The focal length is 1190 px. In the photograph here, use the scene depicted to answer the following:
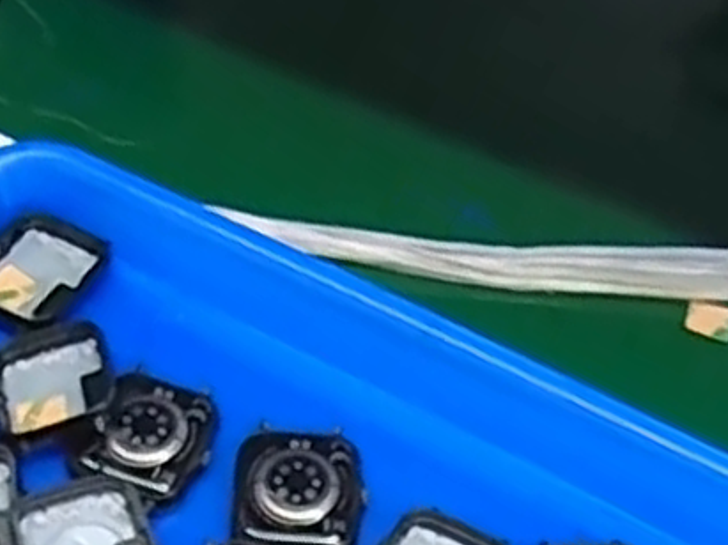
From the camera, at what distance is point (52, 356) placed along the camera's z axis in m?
0.379

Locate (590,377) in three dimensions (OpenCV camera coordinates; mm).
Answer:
(80, 38, 422)

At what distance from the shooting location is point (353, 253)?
0.428 m

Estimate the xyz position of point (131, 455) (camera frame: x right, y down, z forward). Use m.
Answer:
(-0.069, 0.055, 0.351)

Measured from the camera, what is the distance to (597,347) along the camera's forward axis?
1.391 feet

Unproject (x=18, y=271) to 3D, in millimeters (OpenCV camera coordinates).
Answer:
(-117, 0, 403)

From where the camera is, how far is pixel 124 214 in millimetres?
404

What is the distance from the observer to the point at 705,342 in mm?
424

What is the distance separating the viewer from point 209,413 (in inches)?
14.43

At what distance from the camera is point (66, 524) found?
1.102ft

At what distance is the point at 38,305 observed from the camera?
39.2 centimetres

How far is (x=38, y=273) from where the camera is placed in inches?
15.99
